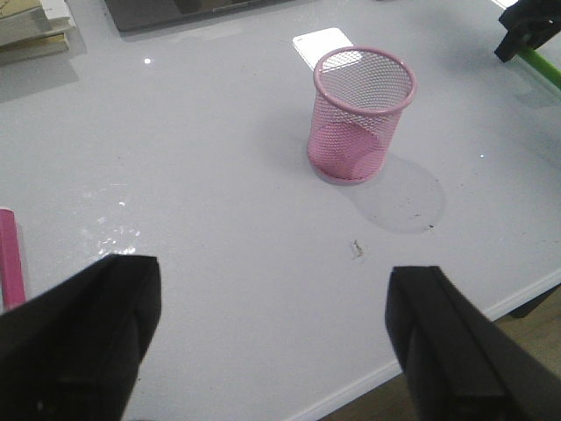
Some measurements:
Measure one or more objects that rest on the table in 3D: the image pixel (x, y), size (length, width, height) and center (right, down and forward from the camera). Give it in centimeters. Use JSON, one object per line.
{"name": "pink mesh pen holder", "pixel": [362, 93], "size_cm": [8.6, 8.2, 10.1], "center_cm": [7.1, -8.7, 41.1]}

